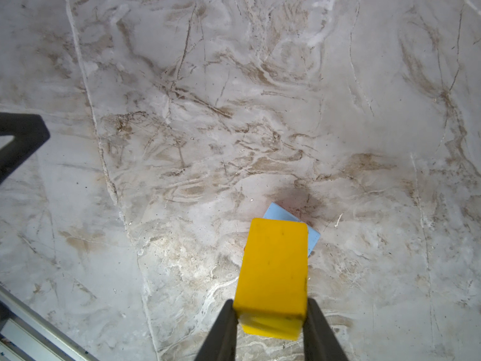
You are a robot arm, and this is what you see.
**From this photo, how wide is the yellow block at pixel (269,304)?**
30 millimeters

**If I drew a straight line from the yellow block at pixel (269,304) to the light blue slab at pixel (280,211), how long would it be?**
136 millimeters

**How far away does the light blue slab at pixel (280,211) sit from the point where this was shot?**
221 millimeters

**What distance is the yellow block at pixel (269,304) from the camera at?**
87 millimeters

